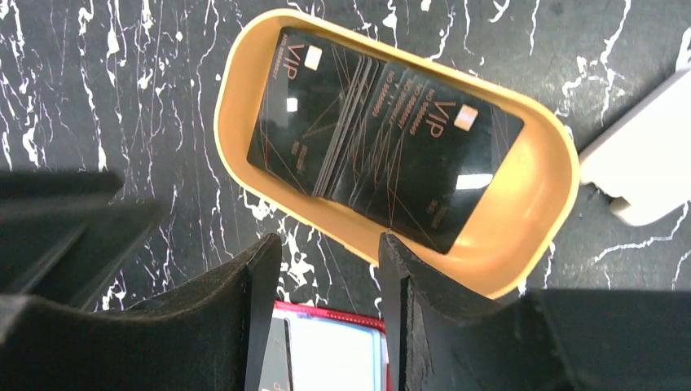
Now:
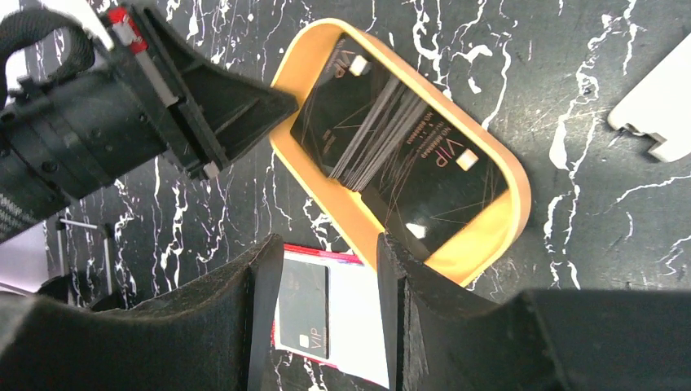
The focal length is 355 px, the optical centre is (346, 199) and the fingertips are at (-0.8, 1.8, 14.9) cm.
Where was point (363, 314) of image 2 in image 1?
[328, 370]
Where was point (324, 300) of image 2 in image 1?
[285, 353]
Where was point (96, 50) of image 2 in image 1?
out of view
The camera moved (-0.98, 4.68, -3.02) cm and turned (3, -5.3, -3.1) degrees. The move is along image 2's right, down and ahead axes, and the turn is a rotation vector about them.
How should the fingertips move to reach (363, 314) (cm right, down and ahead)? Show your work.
Match in image 1: (328, 370)
Lens distortion: small
Corrected for the turn = (328, 370) rotated by (-3, 5.3, 3.1) degrees = (351, 393)
Disparity in y = 393 − 314 = 79 px
Pixels from centre = 393 − 199 = 194 px
Depth = (focal length × move down − pixels from centre × move ahead) ÷ disparity = (355 × 4.68 − 194 × (-3.02)) ÷ 79 = (1661.4 − (-585.88)) ÷ 79 = 2247.28 ÷ 79 = 28.4 cm
Right of the camera = (x − centre x) × depth ÷ focal length = (363 − 346) × 28.4 ÷ 355 = 1.4 cm
Down from the camera = (y − centre y) × depth ÷ focal length = (314 − 199) × 28.4 ÷ 355 = 9.2 cm
From the fingertips = (right, down, depth) − fingertips = (1.4, 9.2, 28.4) − (-0.8, 1.8, 14.9) = (2.2, 7.4, 13.5) cm
Would closing now pinch that exact spot? no
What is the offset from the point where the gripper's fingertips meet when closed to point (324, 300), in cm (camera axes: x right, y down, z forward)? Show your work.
Match in image 1: (285, 353)
Lens distortion: small
Corrected for the turn = (285, 353) rotated by (-3, 5.3, 3.1) degrees = (309, 371)
Disparity in y = 371 − 300 = 71 px
Pixels from centre = 371 − 199 = 172 px
Depth = (focal length × move down − pixels from centre × move ahead) ÷ disparity = (355 × 4.68 − 172 × (-3.02)) ÷ 71 = (1661.4 − (-519.44)) ÷ 71 = 2180.84 ÷ 71 = 30.7 cm
Right of the camera = (x − centre x) × depth ÷ focal length = (324 − 346) × 30.7 ÷ 355 = -1.9 cm
Down from the camera = (y − centre y) × depth ÷ focal length = (300 − 199) × 30.7 ÷ 355 = 8.7 cm
From the fingertips = (right, down, depth) − fingertips = (-1.9, 8.7, 30.7) − (-0.8, 1.8, 14.9) = (-1.1, 6.9, 15.8) cm
Would closing now pinch that exact spot? no
